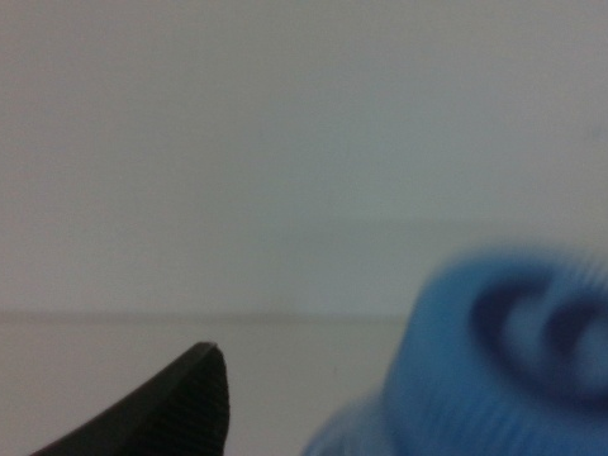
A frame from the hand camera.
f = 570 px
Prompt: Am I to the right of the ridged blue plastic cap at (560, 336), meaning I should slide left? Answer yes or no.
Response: No

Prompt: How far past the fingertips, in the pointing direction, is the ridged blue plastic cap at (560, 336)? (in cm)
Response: 15.0 cm in the pointing direction.

